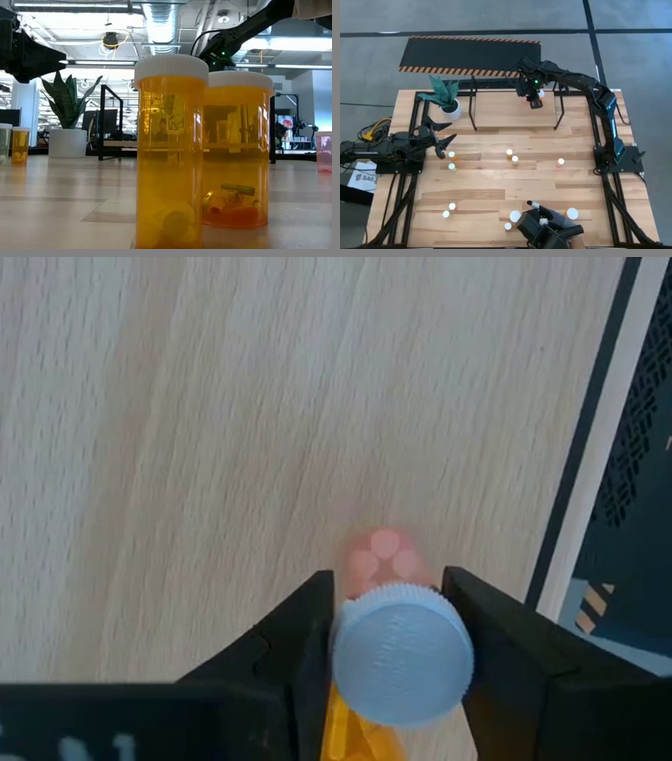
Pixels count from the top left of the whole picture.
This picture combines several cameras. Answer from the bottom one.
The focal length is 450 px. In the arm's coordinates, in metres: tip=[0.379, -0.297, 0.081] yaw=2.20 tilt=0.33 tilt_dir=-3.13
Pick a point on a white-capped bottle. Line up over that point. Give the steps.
White-capped bottle: pixel (403, 656)
Going straight down, the gripper lands at: (387, 588)
Gap right in the picture: about -0.006 m (measured parallel to the ground, though from here the point appears right of the landing spot)
Gap up in the picture: about -0.004 m
Picture right, in the arm's axes = (cos(yaw), sin(yaw)) = (cos(2.20), sin(2.20)) = (-0.589, 0.808)
Picture up, in the arm's axes = (-sin(yaw), cos(yaw)) = (-0.808, -0.589)
Move = gap right * picture right + gap up * picture up = -0.006 * (-0.589, 0.808) + (-0.004) * (-0.808, -0.589) = (0.007, -0.002) m
Goal = tip + move = (0.379, -0.297) + (0.007, -0.002) = (0.386, -0.299) m
Distance to move = sqrt(0.007^2 + (-0.002)^2) = 0.007 m
Lined up before moving (within 0.02 m)? 0.007 < 0.02, so yes
